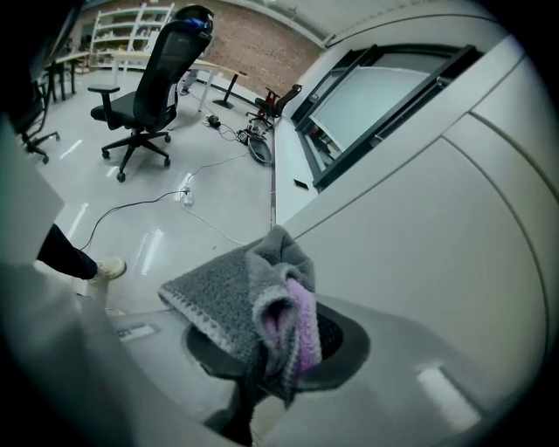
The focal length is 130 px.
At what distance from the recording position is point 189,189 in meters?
0.83

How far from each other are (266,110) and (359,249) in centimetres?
314.4

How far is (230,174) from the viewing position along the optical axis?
119.8cm

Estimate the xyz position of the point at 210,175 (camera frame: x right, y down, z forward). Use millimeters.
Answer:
(-617, -420, 1057)

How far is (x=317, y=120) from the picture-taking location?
1.72m

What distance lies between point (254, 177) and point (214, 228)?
0.75 m

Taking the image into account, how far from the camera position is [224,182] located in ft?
3.66

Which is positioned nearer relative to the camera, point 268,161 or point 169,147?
point 169,147

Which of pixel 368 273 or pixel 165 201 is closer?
pixel 368 273

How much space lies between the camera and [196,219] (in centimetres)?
81.9

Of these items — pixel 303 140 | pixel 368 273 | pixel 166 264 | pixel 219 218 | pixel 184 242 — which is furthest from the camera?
pixel 303 140

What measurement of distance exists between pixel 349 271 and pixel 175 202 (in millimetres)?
1063

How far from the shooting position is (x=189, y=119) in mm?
1275

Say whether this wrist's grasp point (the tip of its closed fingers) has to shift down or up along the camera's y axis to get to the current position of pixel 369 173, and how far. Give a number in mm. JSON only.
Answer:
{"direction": "up", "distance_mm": 88}

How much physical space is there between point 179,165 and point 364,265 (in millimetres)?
1358

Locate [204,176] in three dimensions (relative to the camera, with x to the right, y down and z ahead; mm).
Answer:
(-648, -402, 1021)

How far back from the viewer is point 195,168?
1.00 metres

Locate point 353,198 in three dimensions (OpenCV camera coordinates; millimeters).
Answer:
(53, -18, 86)

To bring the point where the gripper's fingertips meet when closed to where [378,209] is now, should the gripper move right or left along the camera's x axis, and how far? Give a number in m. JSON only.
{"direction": "right", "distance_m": 0.067}

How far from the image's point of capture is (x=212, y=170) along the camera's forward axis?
1100 mm

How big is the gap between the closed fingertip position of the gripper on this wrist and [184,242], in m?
0.84

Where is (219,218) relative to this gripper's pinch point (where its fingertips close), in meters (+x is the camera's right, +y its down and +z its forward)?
(-0.435, -0.086, 0.817)

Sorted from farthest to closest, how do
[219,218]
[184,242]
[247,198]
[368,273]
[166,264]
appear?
[247,198]
[219,218]
[184,242]
[166,264]
[368,273]

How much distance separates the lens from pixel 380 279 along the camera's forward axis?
0.06 m

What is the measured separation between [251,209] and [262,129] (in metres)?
1.91

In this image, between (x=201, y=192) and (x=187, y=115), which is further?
(x=187, y=115)

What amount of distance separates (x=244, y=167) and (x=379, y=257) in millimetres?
1513
